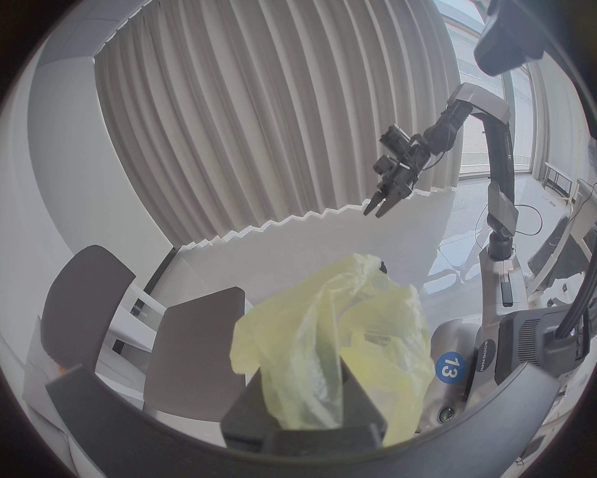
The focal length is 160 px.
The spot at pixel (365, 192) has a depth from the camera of 144 cm.
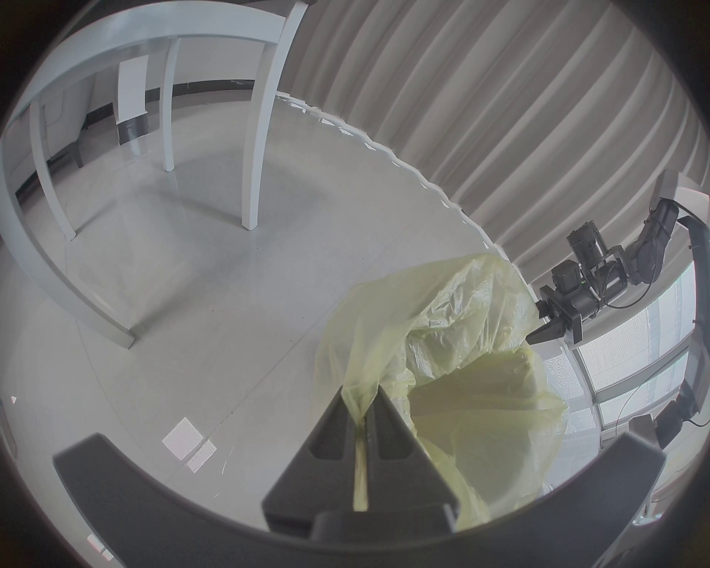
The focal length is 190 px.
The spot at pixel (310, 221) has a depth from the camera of 49 cm.
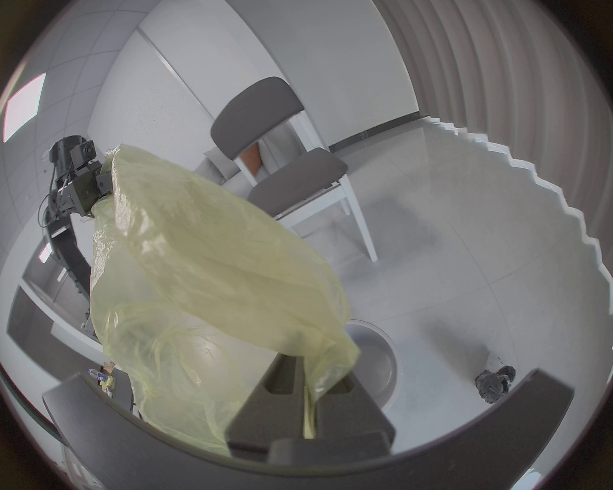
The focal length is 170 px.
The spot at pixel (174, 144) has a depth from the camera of 155 cm.
